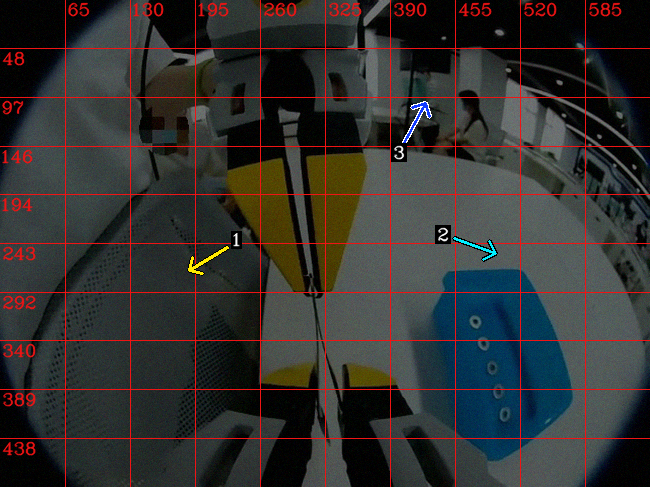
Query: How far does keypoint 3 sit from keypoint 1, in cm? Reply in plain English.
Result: Around 184.1 cm.
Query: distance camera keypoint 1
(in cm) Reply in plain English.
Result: 16.8 cm from the camera.
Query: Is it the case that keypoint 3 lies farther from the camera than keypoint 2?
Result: yep
